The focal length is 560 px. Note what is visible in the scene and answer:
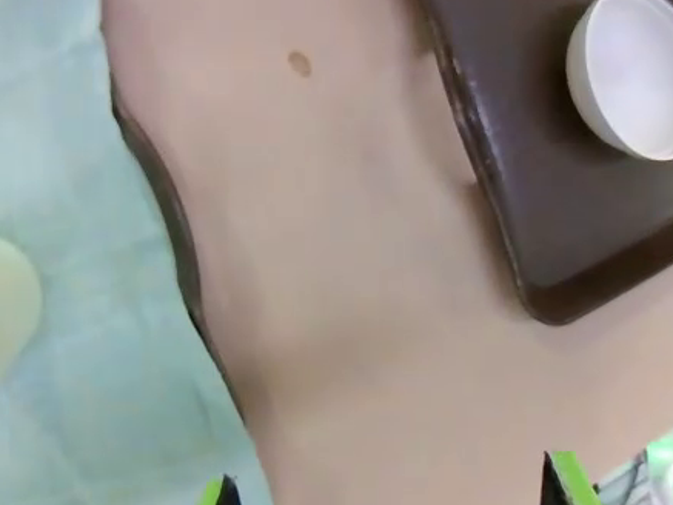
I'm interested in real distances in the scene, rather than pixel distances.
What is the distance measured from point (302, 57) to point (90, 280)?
145mm

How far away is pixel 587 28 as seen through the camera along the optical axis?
0.264 m

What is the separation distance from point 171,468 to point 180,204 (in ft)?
0.424

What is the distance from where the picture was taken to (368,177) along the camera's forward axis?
27.7cm

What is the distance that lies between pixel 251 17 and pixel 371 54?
6.3 cm

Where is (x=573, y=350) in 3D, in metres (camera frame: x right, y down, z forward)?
(0.148, 0.060, 0.323)

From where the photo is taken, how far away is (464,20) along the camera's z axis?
274 millimetres

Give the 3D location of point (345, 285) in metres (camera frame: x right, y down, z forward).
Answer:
(0.005, 0.016, 0.277)

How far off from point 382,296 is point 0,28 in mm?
234

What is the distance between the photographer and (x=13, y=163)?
22.9 centimetres

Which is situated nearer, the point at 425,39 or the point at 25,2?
the point at 25,2

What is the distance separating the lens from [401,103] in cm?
27.7

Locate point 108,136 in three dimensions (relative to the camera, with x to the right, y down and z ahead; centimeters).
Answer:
(-10.4, -5.4, 23.9)

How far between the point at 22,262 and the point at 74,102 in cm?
7.7

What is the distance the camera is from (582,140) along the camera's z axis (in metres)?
0.300

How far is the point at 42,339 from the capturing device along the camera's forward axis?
0.774 ft

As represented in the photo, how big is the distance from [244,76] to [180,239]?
0.082 meters

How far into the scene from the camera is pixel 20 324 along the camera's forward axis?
0.195m

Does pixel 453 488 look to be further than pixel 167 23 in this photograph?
Yes

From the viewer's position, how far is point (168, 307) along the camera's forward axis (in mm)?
249

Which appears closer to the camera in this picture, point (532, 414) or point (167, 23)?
point (167, 23)
